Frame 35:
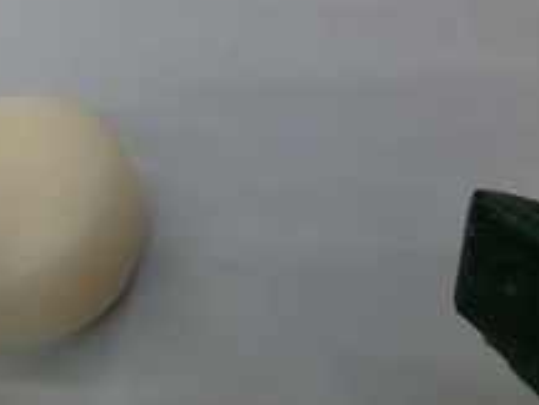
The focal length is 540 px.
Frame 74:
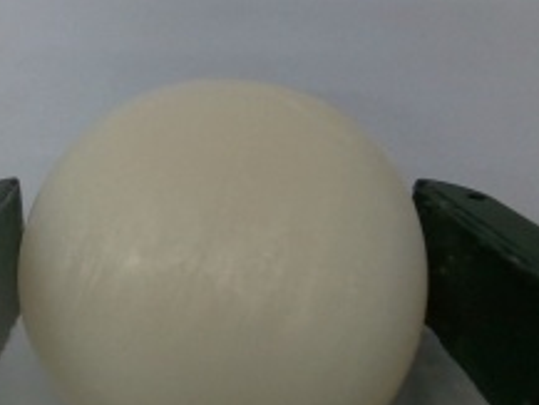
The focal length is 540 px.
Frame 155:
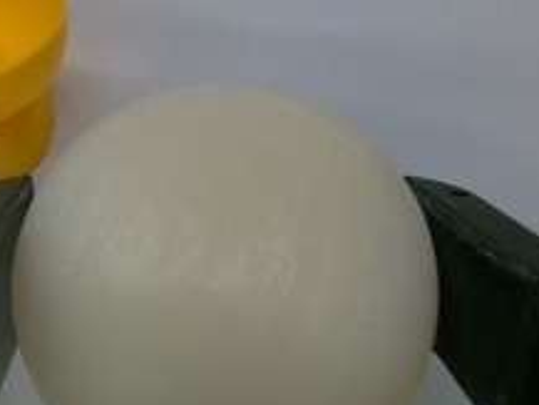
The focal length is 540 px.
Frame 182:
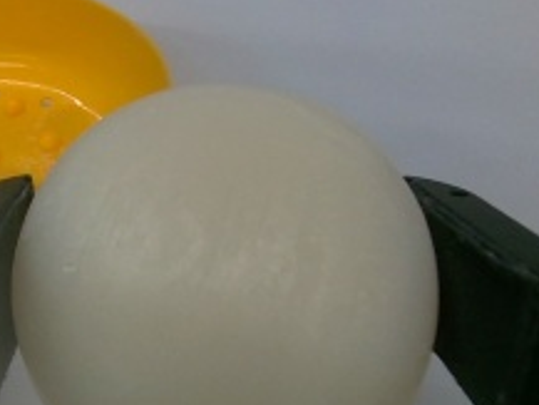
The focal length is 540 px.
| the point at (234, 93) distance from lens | 8.6 centimeters |
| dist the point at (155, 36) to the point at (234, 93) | 15.3 centimeters |
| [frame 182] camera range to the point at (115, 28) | 15.6 centimeters |
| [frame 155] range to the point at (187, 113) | 8.2 centimeters |
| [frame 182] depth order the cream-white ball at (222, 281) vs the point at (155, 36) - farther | the point at (155, 36) |
